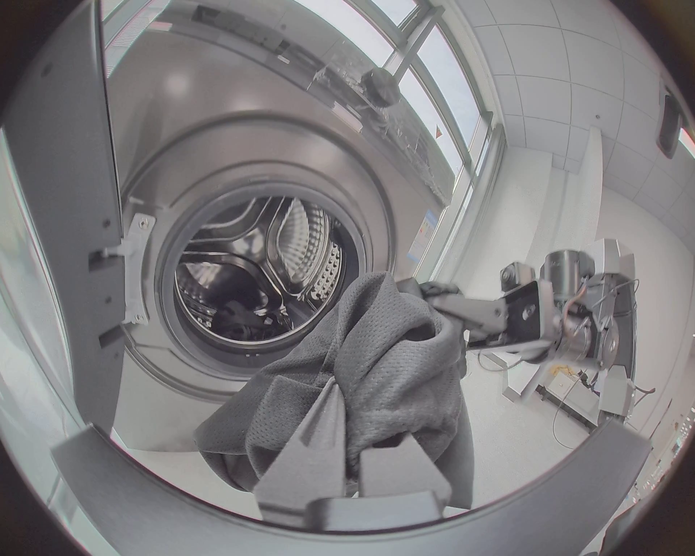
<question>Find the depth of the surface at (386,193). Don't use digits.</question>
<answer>twenty-nine centimetres</answer>
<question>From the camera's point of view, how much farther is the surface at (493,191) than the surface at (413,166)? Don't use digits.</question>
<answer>one hundred fifty-seven centimetres</answer>
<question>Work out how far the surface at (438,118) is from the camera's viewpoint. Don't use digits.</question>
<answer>one hundred twenty-five centimetres</answer>
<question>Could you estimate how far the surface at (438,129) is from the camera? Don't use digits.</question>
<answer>one hundred thirty-one centimetres</answer>
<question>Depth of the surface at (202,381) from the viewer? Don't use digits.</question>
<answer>twenty-three centimetres</answer>
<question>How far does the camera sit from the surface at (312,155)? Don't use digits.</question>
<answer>twenty centimetres</answer>
